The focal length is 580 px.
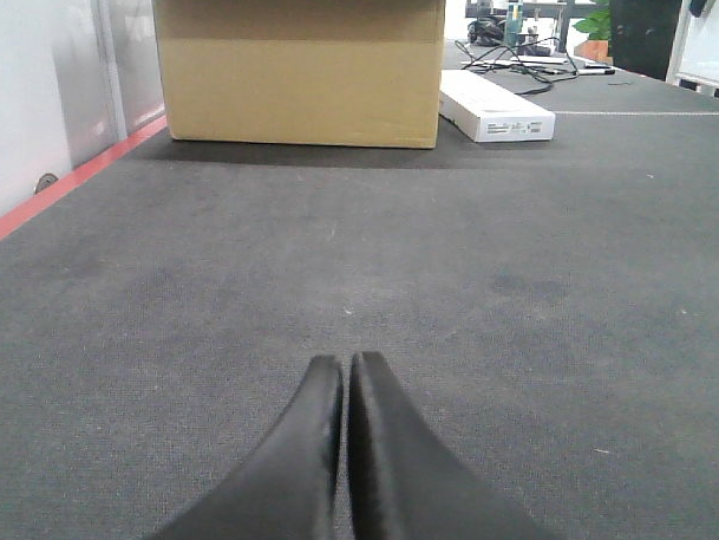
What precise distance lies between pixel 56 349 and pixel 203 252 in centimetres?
18.7

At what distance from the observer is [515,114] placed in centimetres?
102.8

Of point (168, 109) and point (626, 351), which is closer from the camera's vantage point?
point (626, 351)

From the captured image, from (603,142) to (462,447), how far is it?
0.850 metres

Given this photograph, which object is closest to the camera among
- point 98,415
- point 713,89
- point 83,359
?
point 98,415

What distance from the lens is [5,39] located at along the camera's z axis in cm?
73.2

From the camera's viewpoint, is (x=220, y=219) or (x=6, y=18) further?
(x=6, y=18)

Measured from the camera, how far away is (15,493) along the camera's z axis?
30.9cm

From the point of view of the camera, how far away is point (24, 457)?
13.07 inches

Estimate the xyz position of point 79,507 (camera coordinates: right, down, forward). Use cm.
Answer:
(-14.3, 12.1, 30.3)

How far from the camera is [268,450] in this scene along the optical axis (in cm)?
8.2

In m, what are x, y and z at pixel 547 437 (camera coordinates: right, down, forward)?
(0.112, 0.100, 0.356)

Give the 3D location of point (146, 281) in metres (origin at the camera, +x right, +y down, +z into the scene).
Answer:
(-0.191, 0.011, 0.527)

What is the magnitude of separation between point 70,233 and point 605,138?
89.7 centimetres

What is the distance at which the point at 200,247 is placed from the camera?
1.967ft

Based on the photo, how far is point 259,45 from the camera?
912 millimetres

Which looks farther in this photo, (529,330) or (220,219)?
(220,219)

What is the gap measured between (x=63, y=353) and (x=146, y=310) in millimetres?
75

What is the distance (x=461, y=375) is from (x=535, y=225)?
0.318m

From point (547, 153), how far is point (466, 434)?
72.1cm

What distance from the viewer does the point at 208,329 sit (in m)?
0.457

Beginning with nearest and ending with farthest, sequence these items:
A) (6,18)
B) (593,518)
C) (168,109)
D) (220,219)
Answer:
(593,518) < (220,219) < (6,18) < (168,109)

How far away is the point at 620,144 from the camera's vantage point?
102.1 centimetres
